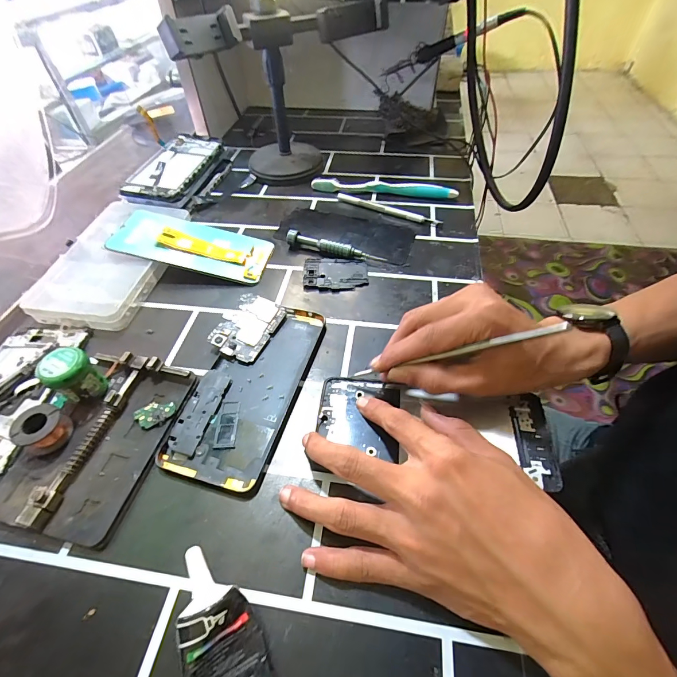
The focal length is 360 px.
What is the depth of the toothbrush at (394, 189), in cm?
47.2
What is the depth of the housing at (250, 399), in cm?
29.0
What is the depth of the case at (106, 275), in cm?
38.4
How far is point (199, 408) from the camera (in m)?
0.269
